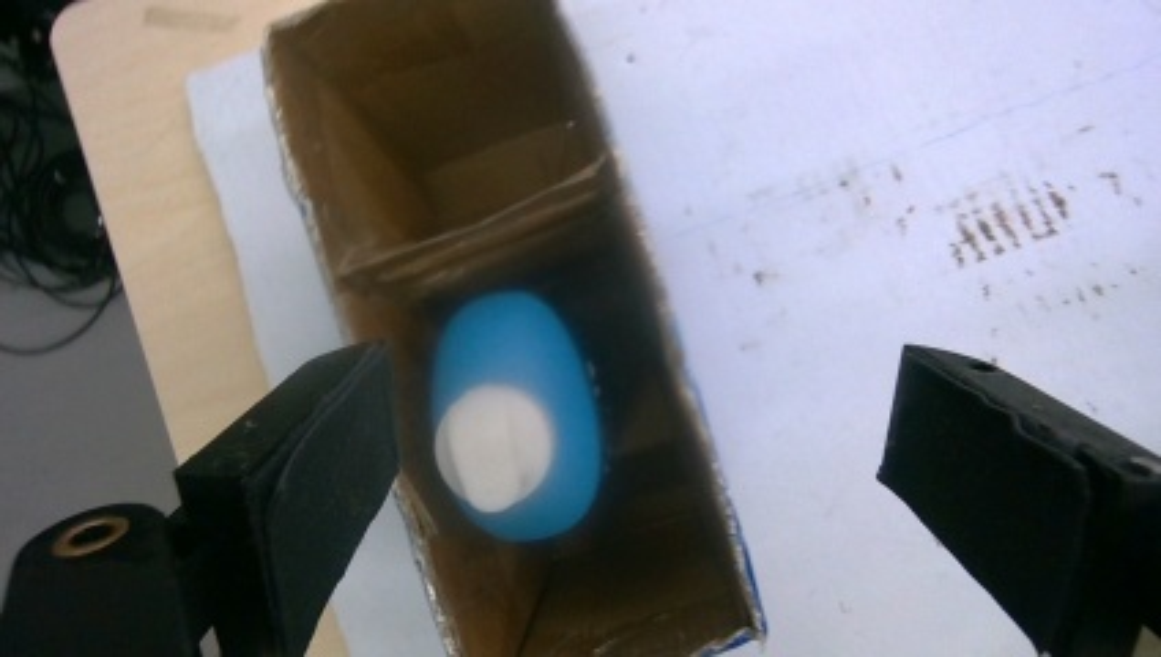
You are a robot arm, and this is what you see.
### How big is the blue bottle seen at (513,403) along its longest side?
The longest visible dimension of the blue bottle seen at (513,403) is 3.1 inches.

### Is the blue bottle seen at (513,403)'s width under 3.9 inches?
yes

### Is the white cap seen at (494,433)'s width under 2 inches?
yes

